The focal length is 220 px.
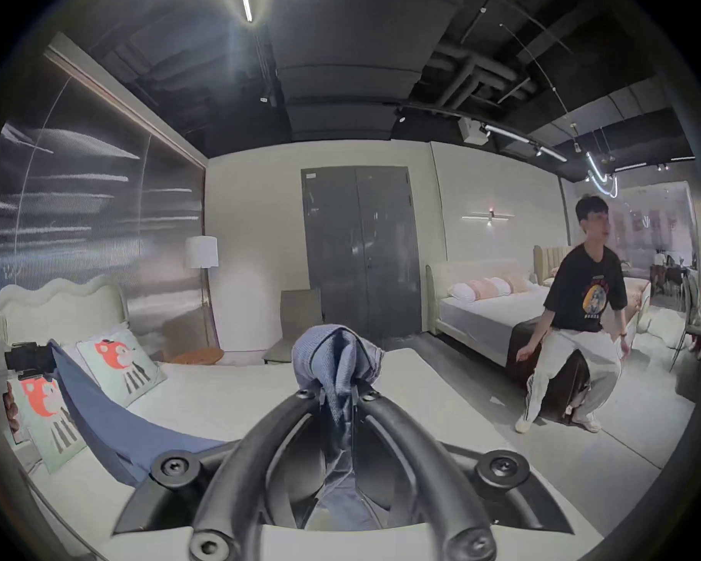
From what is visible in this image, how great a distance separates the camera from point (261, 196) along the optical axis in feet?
8.37

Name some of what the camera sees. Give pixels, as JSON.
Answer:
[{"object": "fabric", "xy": [334, 361]}]

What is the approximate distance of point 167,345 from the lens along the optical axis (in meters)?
1.51

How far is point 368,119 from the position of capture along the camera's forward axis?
2.21 meters

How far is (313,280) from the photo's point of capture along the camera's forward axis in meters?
2.70

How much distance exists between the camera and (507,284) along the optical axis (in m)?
2.42

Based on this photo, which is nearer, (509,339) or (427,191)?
(509,339)

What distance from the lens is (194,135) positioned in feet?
7.71

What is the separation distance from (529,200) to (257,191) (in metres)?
4.60

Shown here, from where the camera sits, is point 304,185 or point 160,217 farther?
point 304,185

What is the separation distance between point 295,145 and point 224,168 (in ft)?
3.41

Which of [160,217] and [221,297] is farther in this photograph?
[221,297]

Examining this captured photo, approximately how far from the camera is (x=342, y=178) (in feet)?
8.73

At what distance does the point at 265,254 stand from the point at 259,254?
72 millimetres

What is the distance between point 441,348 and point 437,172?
2.41 metres

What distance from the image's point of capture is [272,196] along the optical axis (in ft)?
8.43

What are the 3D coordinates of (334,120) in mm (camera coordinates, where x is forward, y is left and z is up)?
(2205, 179, 1960)

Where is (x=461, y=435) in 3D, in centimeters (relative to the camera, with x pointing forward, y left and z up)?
(49.9, -34.1, -46.6)
